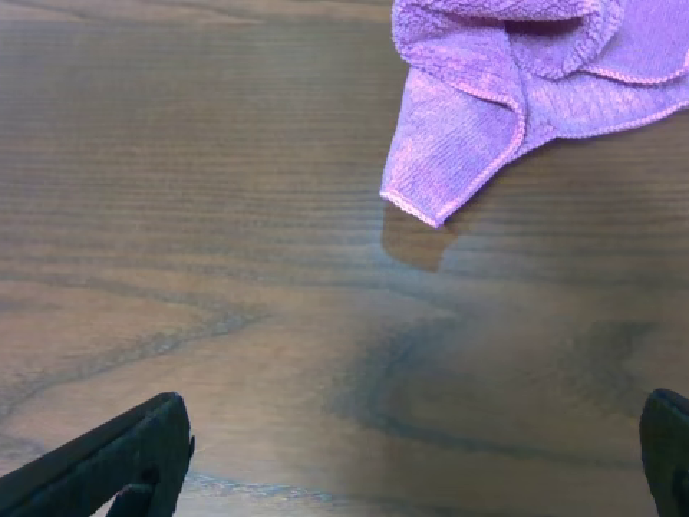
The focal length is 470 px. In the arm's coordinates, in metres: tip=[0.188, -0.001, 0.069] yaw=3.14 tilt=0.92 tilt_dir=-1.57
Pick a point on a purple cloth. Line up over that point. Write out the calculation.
Purple cloth: at (537, 71)
Going straight down, the gripper lands at: (409, 460)
Offset right in the image: about 0.065 m
Offset up in the image: about 0.181 m
Image right, in the arm's axes = (cos(yaw), sin(yaw)) = (cos(3.14), sin(3.14)) = (-1.000, 0.002)
Image up, in the arm's axes = (-sin(yaw), cos(yaw)) = (-0.002, -1.000)
Move = offset right * image right + offset up * image up = 0.065 * (-1.000, 0.002) + 0.181 * (-0.002, -1.000) = (-0.065, -0.181) m
Goal = tip + move = (0.188, -0.001) + (-0.065, -0.181) = (0.123, -0.182) m
Distance to move = sqrt((-0.065)^2 + (-0.181)^2) = 0.192 m
Lined up before the move (within 0.02 m)? 0.192 >= 0.02, so no
